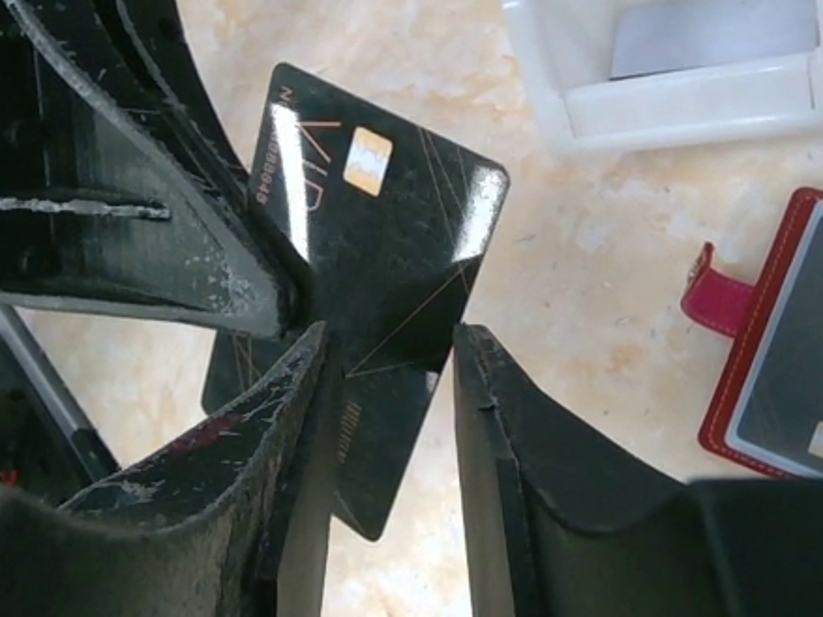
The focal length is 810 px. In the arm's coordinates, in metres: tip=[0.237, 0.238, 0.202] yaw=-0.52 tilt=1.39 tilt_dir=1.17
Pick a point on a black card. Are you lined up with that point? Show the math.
Black card: pixel (387, 224)
Where the gripper would land if it went straight down: (406, 341)
Gap right in the picture ≈ 0.002 m
Gap up in the picture ≈ 0.019 m
Picture right, in the arm's axes = (cos(yaw), sin(yaw)) = (cos(-0.52), sin(-0.52)) = (0.868, -0.497)
Picture up, in the arm's axes = (-sin(yaw), cos(yaw)) = (0.497, 0.868)
Move = gap right * picture right + gap up * picture up = 0.002 * (0.868, -0.497) + 0.019 * (0.497, 0.868) = (0.011, 0.015) m
Goal = tip + move = (0.237, 0.238) + (0.011, 0.015) = (0.248, 0.253) m
Distance to move = sqrt(0.011^2 + 0.015^2) = 0.019 m
Lined up (within 0.02 m)? 0.019 < 0.02, so yes
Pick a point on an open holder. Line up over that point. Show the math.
Open holder: pixel (756, 344)
Where the gripper would land if it went straight down: (406, 341)
Gap right in the picture ≈ 0.032 m
Gap up in the picture ≈ 0.047 m
Picture right, in the arm's axes = (cos(yaw), sin(yaw)) = (cos(-0.52), sin(-0.52)) = (0.868, -0.497)
Picture up, in the arm's axes = (-sin(yaw), cos(yaw)) = (0.497, 0.868)
Move = gap right * picture right + gap up * picture up = 0.032 * (0.868, -0.497) + 0.047 * (0.497, 0.868) = (0.051, 0.025) m
Goal = tip + move = (0.237, 0.238) + (0.051, 0.025) = (0.288, 0.263) m
Distance to move = sqrt(0.051^2 + 0.025^2) = 0.057 m
Lined up already (within 0.02 m)? 0.057 >= 0.02, so no
